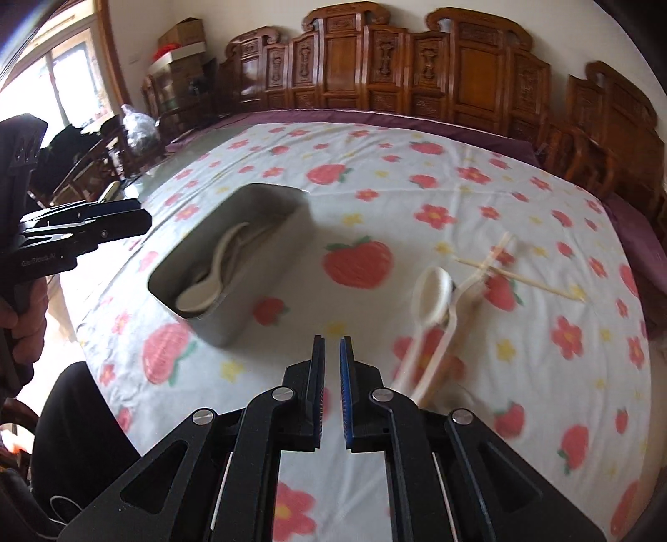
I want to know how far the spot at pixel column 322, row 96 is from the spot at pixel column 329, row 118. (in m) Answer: Approximately 0.308 metres
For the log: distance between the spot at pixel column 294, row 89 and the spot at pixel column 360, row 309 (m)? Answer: Approximately 1.548 metres
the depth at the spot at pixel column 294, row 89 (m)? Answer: Approximately 1.217 metres
